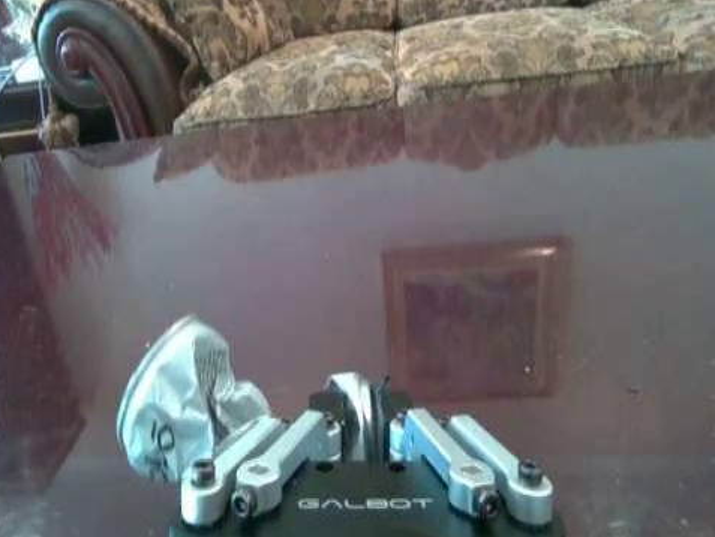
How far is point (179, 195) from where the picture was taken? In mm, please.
About 555 mm from the camera.

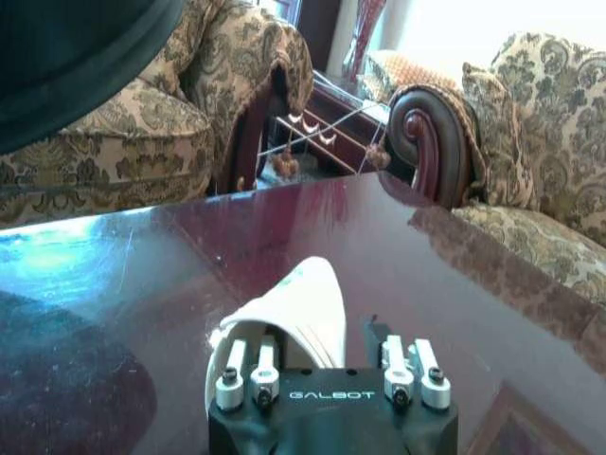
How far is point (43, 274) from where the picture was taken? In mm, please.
About 225 mm from the camera.

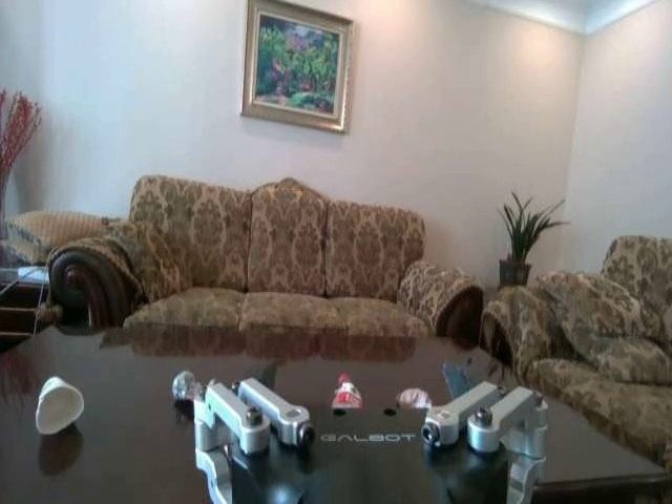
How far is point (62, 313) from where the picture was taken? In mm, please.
About 1623 mm from the camera.

